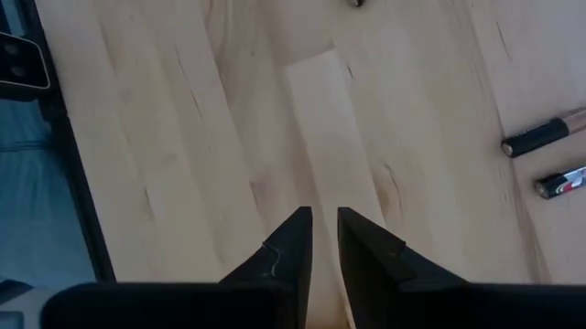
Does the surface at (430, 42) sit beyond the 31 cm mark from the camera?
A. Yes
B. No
B.
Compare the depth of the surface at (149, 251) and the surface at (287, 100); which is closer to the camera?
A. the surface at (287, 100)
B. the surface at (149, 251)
A.
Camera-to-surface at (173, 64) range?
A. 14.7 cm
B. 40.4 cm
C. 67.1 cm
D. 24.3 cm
D.
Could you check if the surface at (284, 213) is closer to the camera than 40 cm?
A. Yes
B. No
A.
